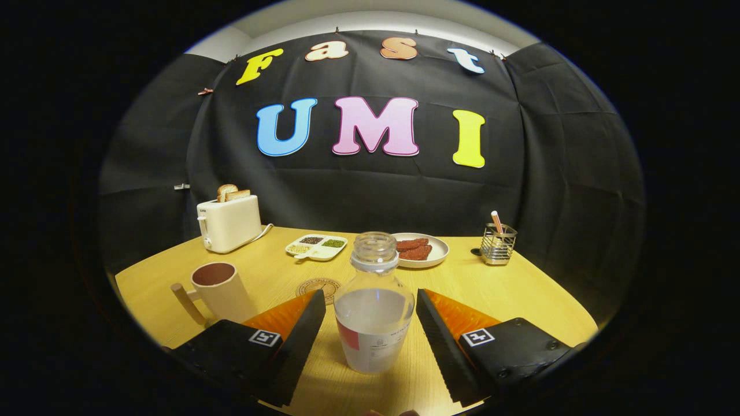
Q1. What's the front-to-back distance from the bottle at [374, 308] to the bench at [520, 289], relative to the camera (m)?
A1. 0.171 m behind.

Q2. What is the distance between the camera and the point at [300, 110] (m)?
A2. Around 0.680 m.

Q3. Next: the point at [468, 297] or the point at [410, 216], which is closer to the camera?
A3. The point at [468, 297], I think.

Q4. What's the spatial distance between the bench at [520, 289] and the bottle at [374, 308] (m)?
A4. Roughly 0.366 m.

Q5. Which of the point at [425, 227] and the point at [488, 259] is the camera farther from?
A5. The point at [425, 227] is farther.

Q6. Is the point at [317, 306] at less than 0.081 m from the camera?
A6. no

Q7. is the point at [356, 94] further away than 2 m from cam
A7. no

